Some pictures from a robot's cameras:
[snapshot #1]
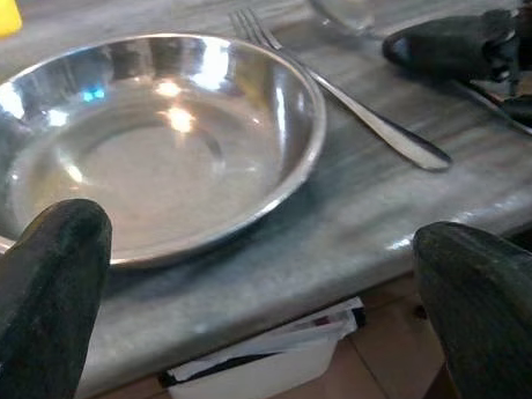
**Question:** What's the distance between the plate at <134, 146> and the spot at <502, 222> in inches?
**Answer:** 6.7

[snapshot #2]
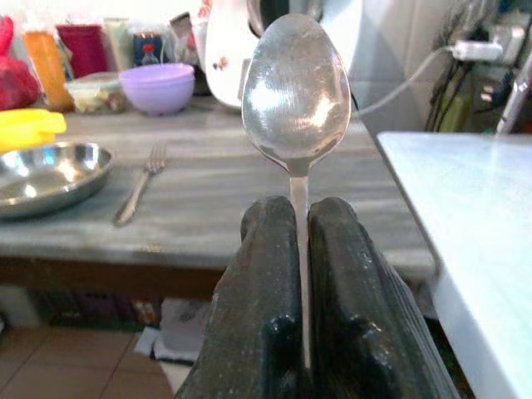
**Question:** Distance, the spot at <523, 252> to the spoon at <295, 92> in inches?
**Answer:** 10.2

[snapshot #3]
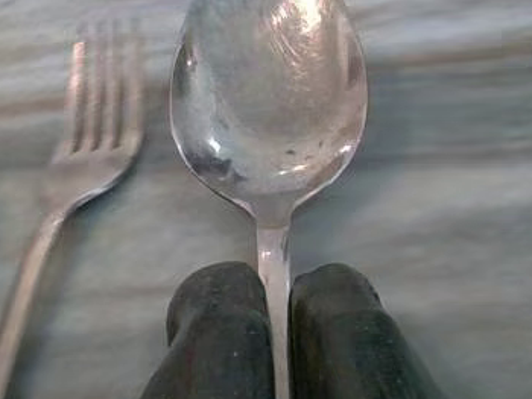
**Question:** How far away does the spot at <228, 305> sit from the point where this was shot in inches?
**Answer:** 3.4

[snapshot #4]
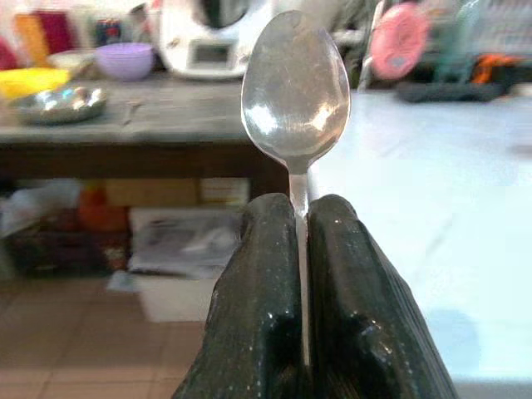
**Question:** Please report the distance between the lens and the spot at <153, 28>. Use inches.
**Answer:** 39.5

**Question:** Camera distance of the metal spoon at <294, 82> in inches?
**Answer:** 4.8

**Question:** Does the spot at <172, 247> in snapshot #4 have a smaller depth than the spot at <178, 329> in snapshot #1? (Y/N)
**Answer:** N.

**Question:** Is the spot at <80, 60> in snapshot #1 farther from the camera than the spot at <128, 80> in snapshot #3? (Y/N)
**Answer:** Y.

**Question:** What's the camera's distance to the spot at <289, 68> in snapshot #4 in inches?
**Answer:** 4.9

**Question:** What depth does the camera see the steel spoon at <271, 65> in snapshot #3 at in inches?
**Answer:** 5.0

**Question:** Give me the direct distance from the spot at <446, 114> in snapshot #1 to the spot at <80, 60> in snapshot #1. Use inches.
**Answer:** 7.6

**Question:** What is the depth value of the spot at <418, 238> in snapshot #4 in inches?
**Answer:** 10.4

